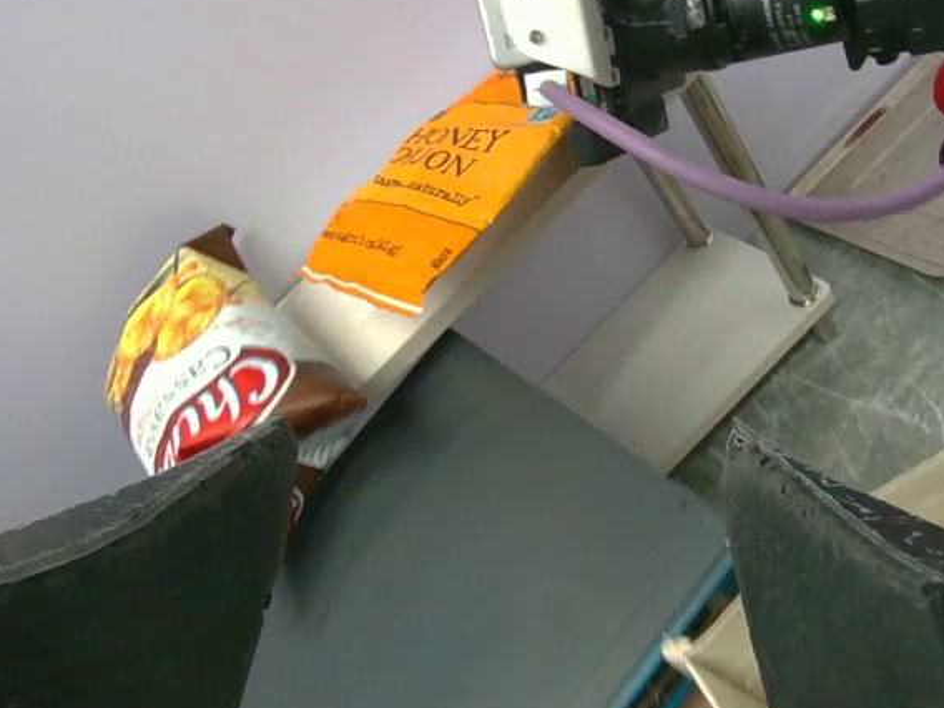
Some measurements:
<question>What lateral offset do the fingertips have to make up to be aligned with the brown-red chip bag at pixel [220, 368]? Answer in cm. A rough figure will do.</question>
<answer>left: 19 centimeters</answer>
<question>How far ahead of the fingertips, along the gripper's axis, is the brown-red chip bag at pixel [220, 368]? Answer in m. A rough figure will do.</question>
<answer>0.18 meters</answer>
